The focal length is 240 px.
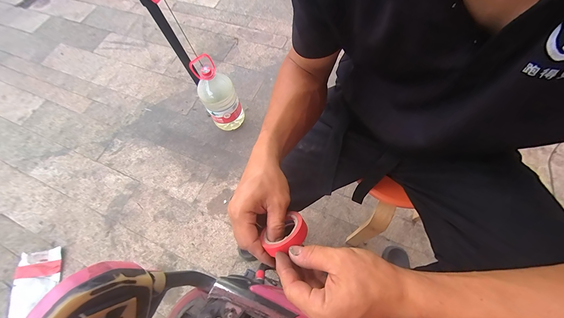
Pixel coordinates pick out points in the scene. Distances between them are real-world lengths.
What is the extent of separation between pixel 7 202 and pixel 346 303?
1.526m

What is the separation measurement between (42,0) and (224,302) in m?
2.074

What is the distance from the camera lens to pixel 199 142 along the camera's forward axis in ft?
3.769

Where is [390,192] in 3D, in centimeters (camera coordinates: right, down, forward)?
(24.7, 7.7, 54.7)

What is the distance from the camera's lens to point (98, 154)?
1.140 m

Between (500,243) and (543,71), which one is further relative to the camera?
(500,243)

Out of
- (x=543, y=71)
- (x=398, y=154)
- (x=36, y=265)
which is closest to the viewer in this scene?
(x=543, y=71)

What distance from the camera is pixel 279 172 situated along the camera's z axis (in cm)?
30.5

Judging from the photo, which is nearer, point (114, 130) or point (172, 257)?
point (172, 257)

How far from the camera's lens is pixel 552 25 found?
16.5cm

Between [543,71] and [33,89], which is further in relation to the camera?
[33,89]

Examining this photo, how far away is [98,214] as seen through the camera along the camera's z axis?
1.036 metres

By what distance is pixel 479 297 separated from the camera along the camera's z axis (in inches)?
7.48

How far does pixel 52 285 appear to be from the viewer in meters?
0.929

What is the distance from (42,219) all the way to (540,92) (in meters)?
1.525

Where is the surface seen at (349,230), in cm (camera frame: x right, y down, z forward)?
(26.4, 28.2, 94.9)

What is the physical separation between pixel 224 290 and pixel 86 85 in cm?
141.8

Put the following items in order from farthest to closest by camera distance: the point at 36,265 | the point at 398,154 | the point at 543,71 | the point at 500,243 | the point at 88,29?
the point at 88,29, the point at 36,265, the point at 398,154, the point at 500,243, the point at 543,71

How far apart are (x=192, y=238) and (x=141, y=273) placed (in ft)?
2.506

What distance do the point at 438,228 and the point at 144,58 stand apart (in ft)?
5.224

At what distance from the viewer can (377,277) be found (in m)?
0.207

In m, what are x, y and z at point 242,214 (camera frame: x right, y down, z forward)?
(-0.045, 0.063, 0.275)

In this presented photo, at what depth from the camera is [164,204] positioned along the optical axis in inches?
41.18
